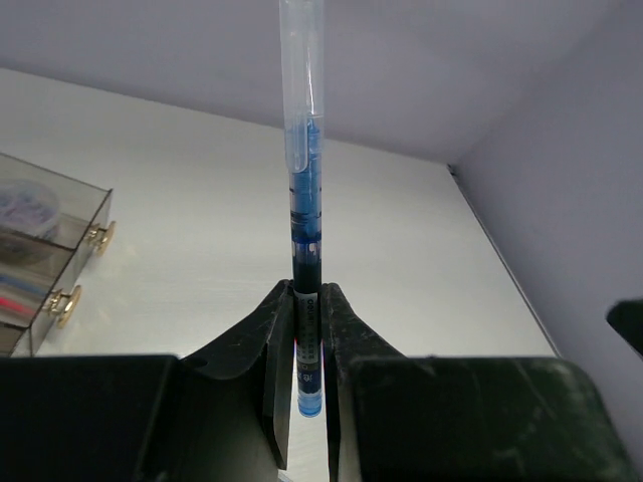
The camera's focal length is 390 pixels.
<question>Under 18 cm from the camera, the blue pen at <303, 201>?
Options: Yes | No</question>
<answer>Yes</answer>
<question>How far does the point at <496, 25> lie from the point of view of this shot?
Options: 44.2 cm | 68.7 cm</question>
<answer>68.7 cm</answer>
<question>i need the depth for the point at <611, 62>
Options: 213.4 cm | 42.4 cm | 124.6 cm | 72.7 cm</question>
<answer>72.7 cm</answer>
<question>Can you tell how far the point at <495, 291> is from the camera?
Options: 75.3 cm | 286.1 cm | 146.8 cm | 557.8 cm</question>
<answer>75.3 cm</answer>
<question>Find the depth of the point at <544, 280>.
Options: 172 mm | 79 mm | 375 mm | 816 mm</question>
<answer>816 mm</answer>
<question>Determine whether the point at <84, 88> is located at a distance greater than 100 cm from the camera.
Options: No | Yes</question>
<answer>No</answer>
